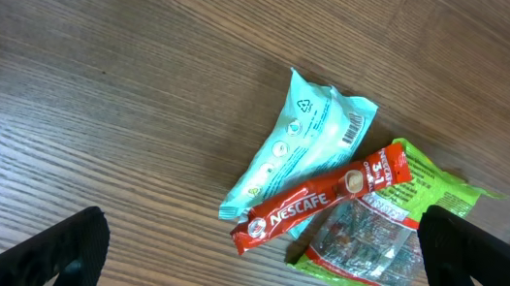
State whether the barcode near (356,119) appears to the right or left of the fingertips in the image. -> right
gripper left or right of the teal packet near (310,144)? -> left
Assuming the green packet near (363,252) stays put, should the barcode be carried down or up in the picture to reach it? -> down
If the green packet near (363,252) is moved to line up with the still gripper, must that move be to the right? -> no
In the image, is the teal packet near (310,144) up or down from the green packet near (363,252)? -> up
